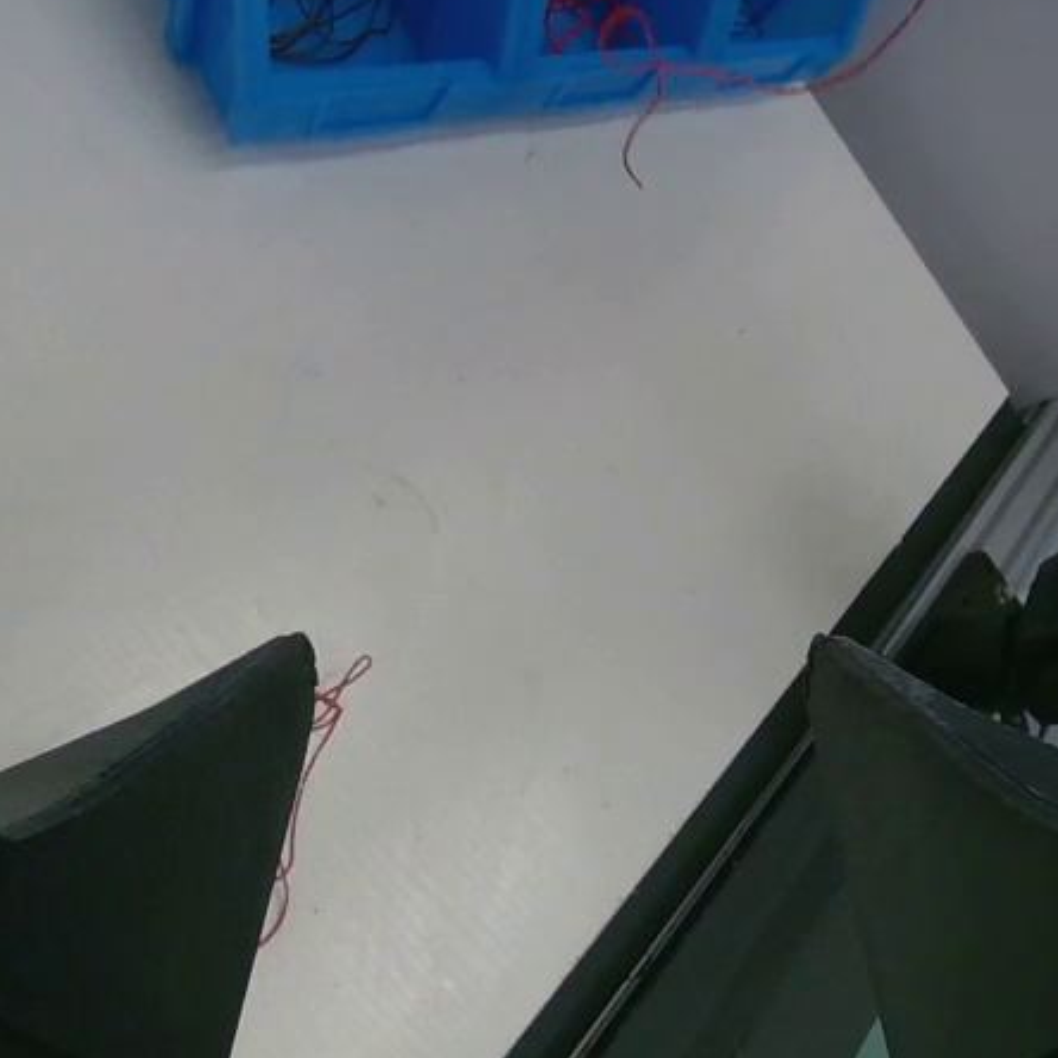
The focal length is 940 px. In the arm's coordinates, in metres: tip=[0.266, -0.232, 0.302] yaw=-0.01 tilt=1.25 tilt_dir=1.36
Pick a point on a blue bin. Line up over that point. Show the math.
Blue bin: pixel (463, 51)
Going straight down, the gripper lands at: (205, 770)
Gap right in the picture ≈ 0.078 m
Gap up in the picture ≈ 0.373 m
Picture right, in the arm's axes = (cos(yaw), sin(yaw)) = (cos(-0.01), sin(-0.01)) = (1.000, -0.010)
Picture up, in the arm's axes = (-sin(yaw), cos(yaw)) = (0.010, 1.000)
Move = gap right × picture right + gap up × picture up = 0.078 × (1.000, -0.010) + 0.373 × (0.010, 1.000) = (0.082, 0.372) m
New position = tip + move = (0.266, -0.232) + (0.082, 0.372) = (0.348, 0.140) m
Distance to move = √(0.082² + 0.372²) = 0.381 m
Lined up before the move (within 0.02 m)? 0.381 ≥ 0.02, so no
